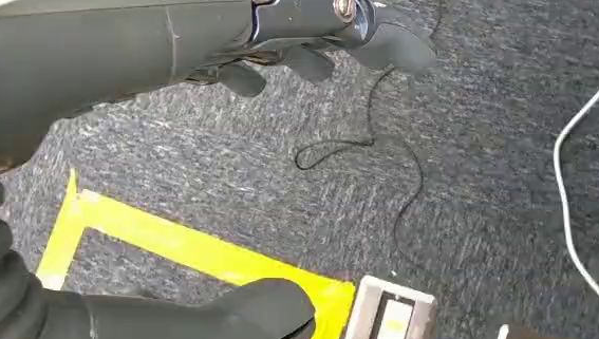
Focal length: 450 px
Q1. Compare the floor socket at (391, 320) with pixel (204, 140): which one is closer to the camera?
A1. floor socket at (391, 320)

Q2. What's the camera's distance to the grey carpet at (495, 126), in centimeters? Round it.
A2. 72

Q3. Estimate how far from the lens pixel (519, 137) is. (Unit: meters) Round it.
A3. 0.71

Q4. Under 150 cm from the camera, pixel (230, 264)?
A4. yes

